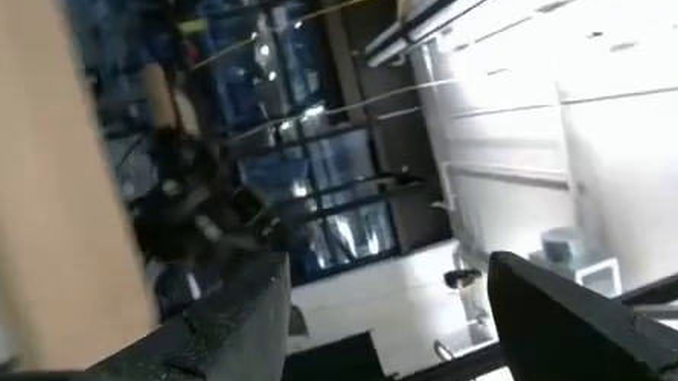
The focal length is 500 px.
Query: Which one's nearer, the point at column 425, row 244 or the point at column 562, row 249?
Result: point at column 562, row 249
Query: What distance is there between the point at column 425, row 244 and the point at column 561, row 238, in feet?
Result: 5.7
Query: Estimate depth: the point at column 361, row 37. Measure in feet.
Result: 15.0
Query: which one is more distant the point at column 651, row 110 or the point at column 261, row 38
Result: point at column 261, row 38
